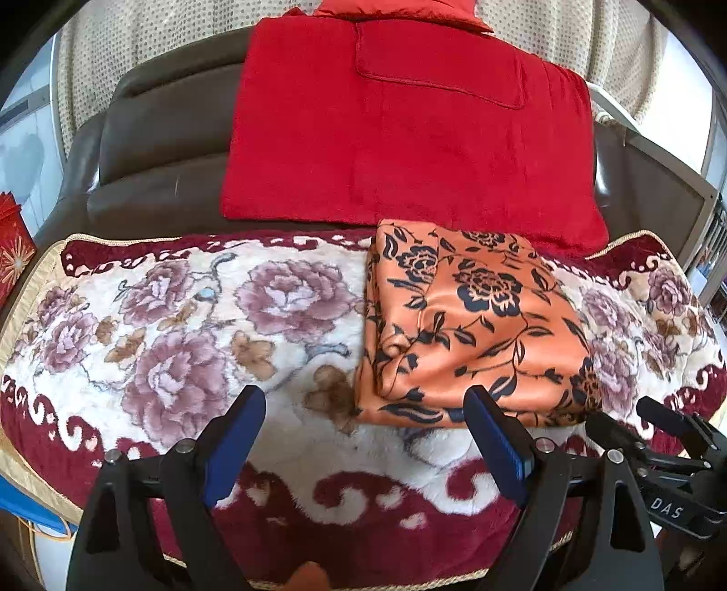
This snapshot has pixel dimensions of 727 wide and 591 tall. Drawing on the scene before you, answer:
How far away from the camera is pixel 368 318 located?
28.7 centimetres

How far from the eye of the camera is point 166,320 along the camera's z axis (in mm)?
296

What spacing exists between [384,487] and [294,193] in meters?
0.469

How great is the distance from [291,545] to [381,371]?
0.161 metres

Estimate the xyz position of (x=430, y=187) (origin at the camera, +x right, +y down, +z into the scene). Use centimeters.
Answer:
(12.5, -22.8, 46.8)

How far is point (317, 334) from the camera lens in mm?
303

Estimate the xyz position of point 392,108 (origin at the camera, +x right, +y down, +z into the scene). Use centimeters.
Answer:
(5.7, -37.9, 41.9)

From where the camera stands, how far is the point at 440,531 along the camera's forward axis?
0.542ft

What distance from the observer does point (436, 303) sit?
0.761ft

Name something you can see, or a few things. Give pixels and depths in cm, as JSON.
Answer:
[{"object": "red cushion", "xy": [409, 132], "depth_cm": 43.5}, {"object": "orange floral garment", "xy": [473, 328], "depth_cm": 22.1}]

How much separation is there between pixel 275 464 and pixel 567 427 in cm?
29.7

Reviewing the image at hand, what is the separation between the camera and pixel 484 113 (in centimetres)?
41.4

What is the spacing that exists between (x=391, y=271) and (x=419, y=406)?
12.0 centimetres

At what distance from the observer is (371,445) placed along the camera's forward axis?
222mm

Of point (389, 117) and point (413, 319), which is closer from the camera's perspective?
point (413, 319)

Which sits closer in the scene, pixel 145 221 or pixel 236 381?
pixel 236 381

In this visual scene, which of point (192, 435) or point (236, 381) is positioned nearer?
point (192, 435)

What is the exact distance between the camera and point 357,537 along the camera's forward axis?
163mm
